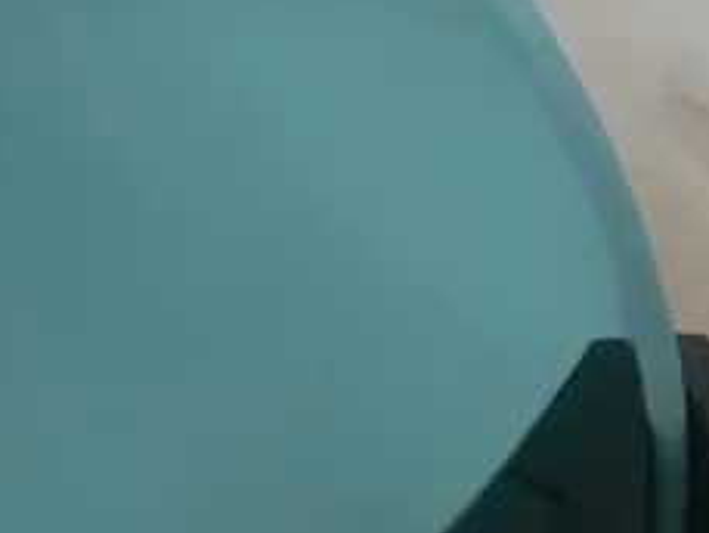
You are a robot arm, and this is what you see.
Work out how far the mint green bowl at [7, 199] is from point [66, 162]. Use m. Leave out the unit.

0.011

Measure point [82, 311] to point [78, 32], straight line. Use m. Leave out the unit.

0.040

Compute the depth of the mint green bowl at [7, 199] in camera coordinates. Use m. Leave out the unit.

0.153

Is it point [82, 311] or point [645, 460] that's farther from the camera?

point [82, 311]

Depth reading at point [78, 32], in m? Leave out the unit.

0.139

